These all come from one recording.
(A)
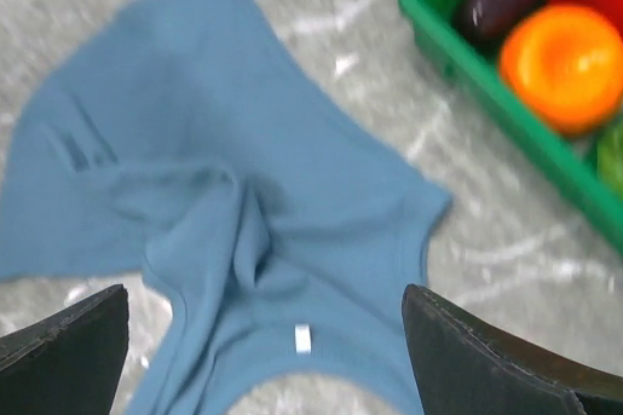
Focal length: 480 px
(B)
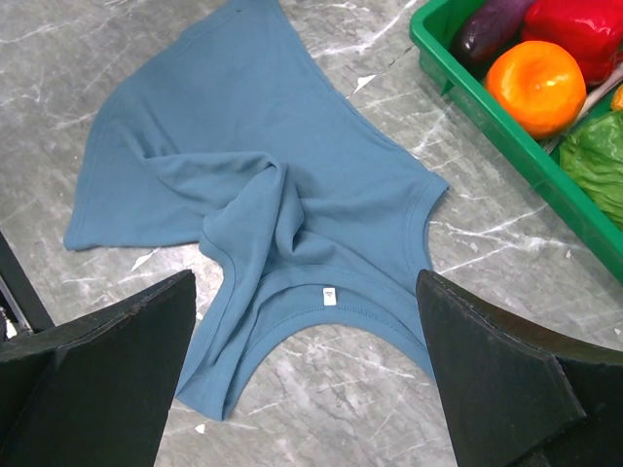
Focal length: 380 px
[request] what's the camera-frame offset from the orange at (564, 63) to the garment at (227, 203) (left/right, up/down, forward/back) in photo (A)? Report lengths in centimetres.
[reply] left: 22.5, down: 9.1 and forward: 3.1
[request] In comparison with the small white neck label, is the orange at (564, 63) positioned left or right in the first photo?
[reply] right
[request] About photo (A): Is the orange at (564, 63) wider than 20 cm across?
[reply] no
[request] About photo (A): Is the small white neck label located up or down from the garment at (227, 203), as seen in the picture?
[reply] down
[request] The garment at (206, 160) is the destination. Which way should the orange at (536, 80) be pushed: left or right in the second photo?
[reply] left
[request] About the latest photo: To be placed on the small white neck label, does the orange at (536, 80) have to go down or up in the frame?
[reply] down
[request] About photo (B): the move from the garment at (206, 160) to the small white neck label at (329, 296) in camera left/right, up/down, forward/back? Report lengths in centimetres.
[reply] right: 11.9, down: 13.0 and back: 0.7
